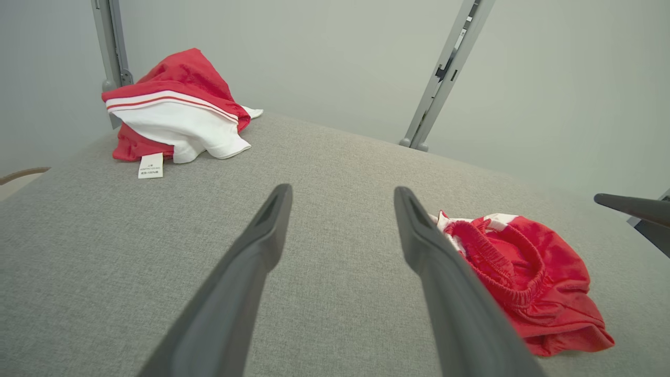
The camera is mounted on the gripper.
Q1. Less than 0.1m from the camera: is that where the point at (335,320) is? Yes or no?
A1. No

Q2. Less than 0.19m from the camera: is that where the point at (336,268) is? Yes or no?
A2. No

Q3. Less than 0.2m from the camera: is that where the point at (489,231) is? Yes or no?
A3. No

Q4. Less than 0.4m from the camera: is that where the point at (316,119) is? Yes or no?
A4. No

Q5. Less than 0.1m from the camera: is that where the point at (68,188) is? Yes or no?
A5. No

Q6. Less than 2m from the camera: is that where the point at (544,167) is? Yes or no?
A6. Yes

